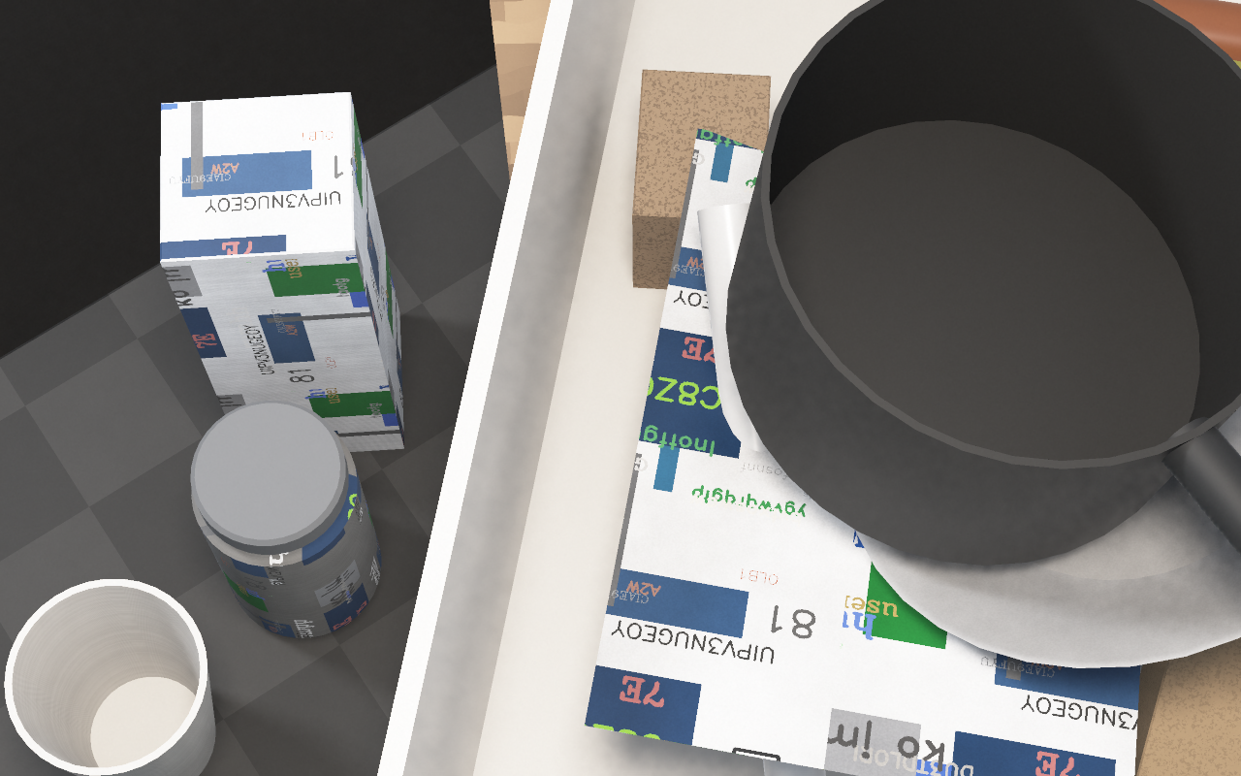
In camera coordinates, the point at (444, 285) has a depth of 117 cm.
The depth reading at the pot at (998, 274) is 100 cm.
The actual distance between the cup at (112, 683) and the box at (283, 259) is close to 25 cm.
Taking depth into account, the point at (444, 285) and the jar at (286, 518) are 21 cm apart.
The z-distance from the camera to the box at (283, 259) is 94 cm.
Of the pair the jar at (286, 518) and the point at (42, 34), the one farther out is the point at (42, 34).
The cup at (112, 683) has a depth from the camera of 108 cm.
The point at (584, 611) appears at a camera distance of 110 cm.
